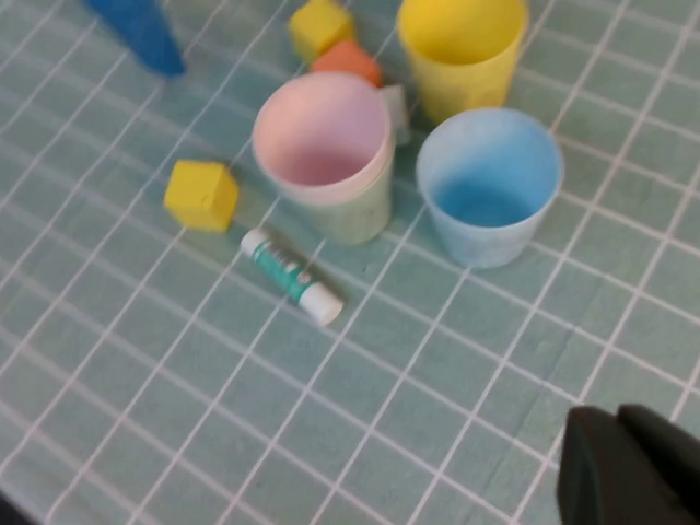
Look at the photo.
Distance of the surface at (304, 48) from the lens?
Approx. 51.4 centimeters.
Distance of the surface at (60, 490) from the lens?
Approx. 43.9 centimeters.
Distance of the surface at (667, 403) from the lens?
Approx. 39.7 centimeters.
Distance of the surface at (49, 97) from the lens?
Approx. 56.1 centimeters.
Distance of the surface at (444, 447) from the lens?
Approx. 40.7 centimeters.
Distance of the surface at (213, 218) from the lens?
Approx. 46.2 centimeters.
